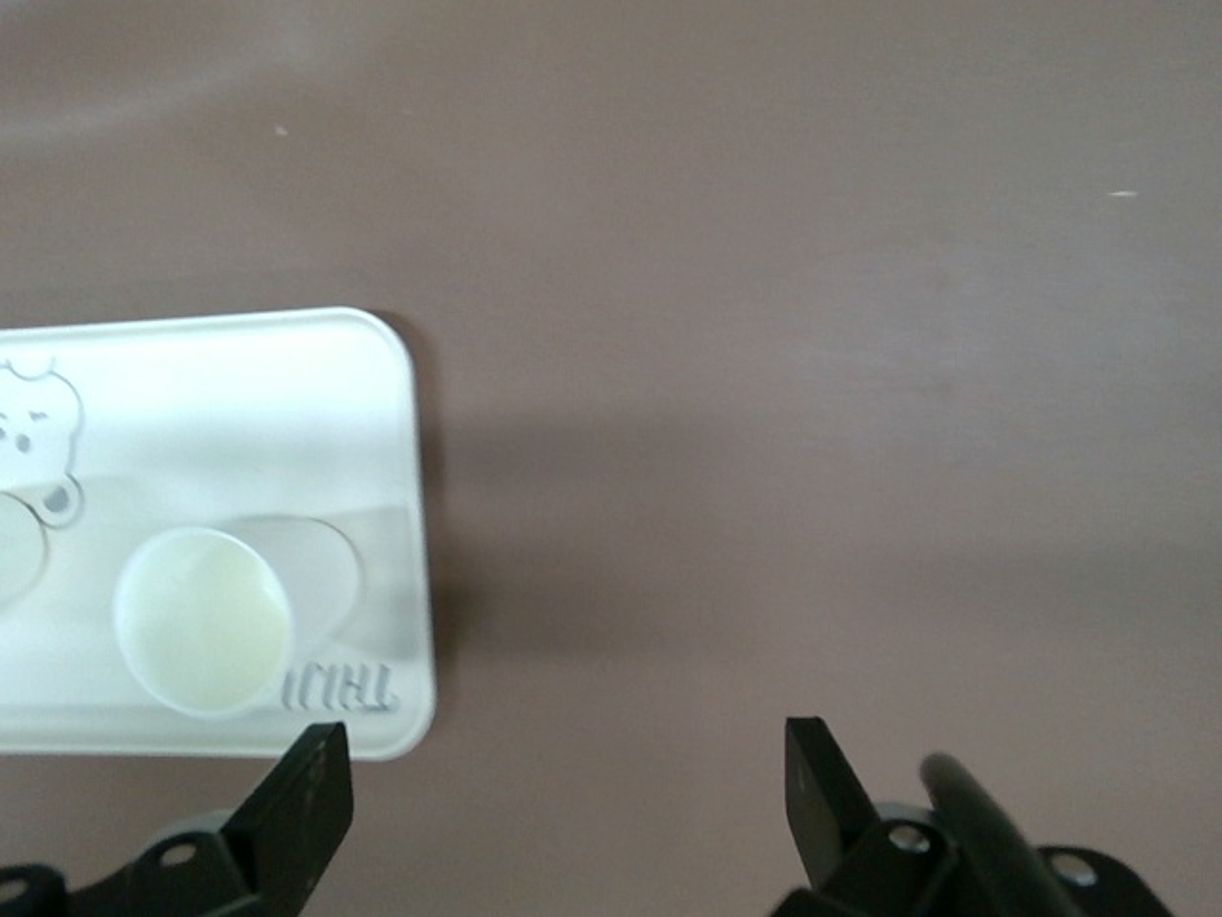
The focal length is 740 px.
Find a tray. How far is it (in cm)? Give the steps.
Pixel: (287, 381)
Endpoints: (217, 318), (217, 755)
Apparent size = 755 - 318 = 437 px
True size ≈ 22.5 cm
Distance = focal length * true size / apparent size = 740 * 22.5 / 437 = 38.1 cm
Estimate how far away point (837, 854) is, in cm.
11.4
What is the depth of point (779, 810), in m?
0.353
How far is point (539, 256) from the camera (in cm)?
34.5
